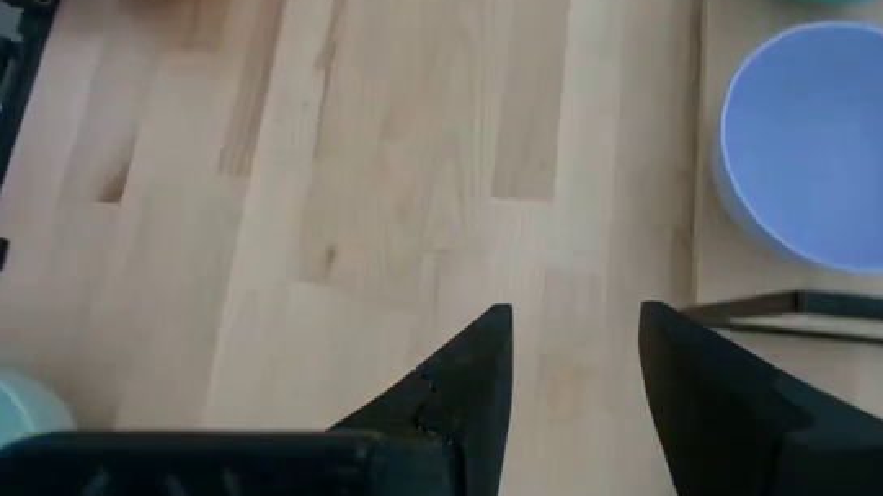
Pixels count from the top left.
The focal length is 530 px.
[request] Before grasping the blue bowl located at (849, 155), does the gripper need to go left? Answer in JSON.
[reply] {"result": false}
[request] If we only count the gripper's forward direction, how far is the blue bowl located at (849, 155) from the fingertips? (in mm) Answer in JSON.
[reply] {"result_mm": 248}
